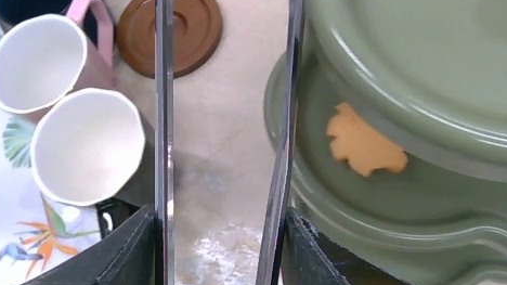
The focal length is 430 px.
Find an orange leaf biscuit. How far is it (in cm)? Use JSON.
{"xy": [364, 142], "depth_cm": 21.7}
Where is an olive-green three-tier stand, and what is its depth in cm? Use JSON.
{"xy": [432, 17], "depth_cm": 11.6}
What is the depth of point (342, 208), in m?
0.212
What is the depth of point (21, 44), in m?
0.332
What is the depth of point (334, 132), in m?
0.224
